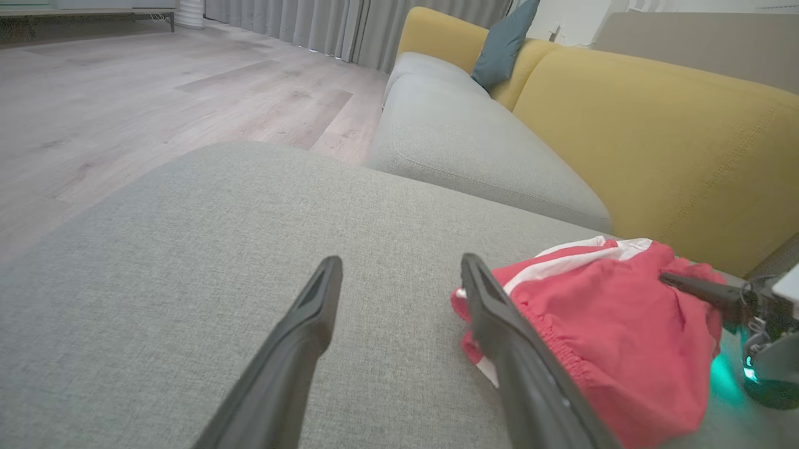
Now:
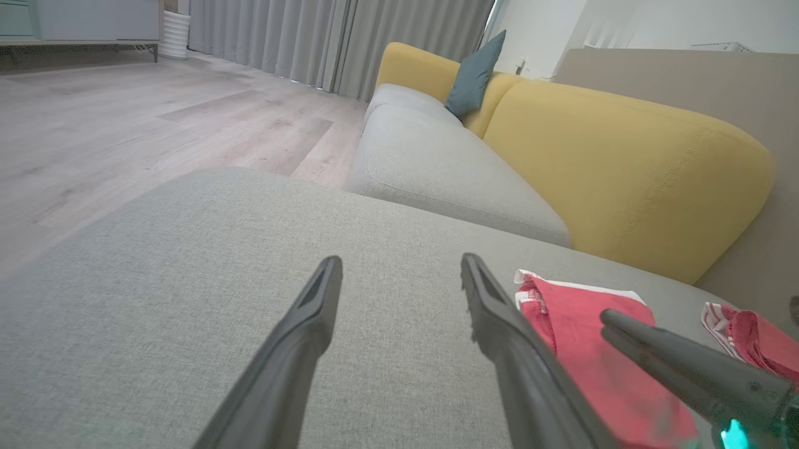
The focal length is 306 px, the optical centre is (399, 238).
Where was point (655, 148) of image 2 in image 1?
[718, 125]
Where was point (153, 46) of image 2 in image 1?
[170, 15]
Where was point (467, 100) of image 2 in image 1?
[496, 70]
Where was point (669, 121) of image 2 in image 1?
[735, 94]
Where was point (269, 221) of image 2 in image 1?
[289, 203]
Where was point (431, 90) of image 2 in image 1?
[456, 58]
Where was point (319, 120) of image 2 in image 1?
[338, 92]
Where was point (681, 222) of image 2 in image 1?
[741, 210]
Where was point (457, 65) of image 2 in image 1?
[485, 31]
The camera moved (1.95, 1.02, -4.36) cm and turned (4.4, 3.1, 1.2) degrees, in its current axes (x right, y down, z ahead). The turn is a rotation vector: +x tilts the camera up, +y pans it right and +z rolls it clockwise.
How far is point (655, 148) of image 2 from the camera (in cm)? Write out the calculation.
Match in image 1: (718, 125)
Lens distortion: too large to triangulate
Depth ≈ 64.4 cm
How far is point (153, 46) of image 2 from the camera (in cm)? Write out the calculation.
Match in image 1: (170, 15)
Lens distortion: too large to triangulate
Depth ≈ 231.5 cm
